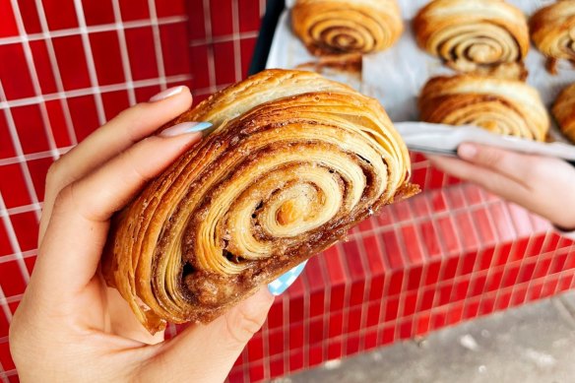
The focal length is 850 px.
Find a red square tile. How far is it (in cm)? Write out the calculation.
Location: (72, 62)
Endpoints: (65, 36), (79, 88)
Apparent size = sqrt((79 - 65)**2 + (88 - 36)**2) = 54 px
Real size ~ 7.0 cm
Distance = focal length * real size / apparent size = 850 * 7.0 / 54 = 110.2 cm
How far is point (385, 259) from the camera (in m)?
1.518
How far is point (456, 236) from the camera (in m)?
1.555
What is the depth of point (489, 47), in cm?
128.2
